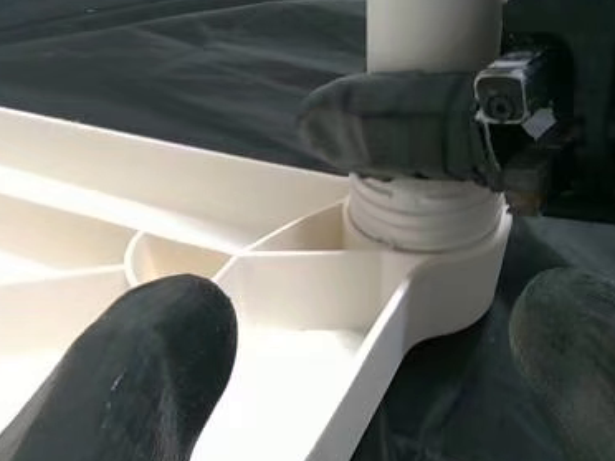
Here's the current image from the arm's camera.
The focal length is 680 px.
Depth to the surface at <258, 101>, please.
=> About 374 millimeters
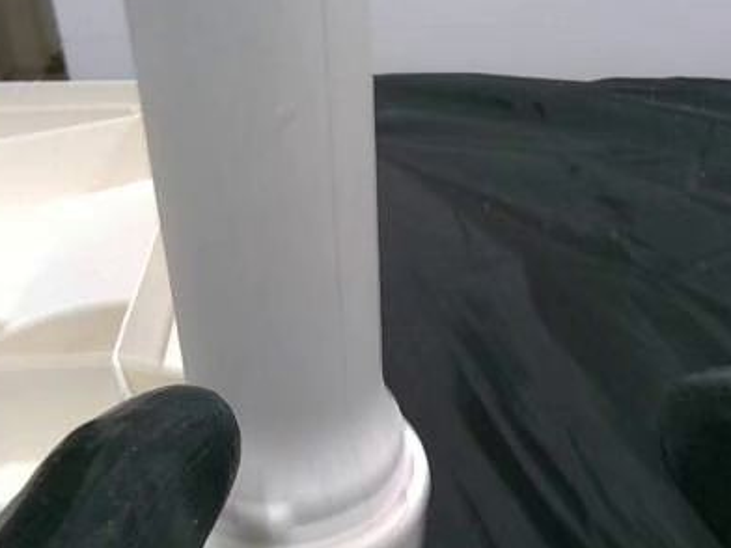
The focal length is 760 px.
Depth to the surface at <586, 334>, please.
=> About 269 millimeters
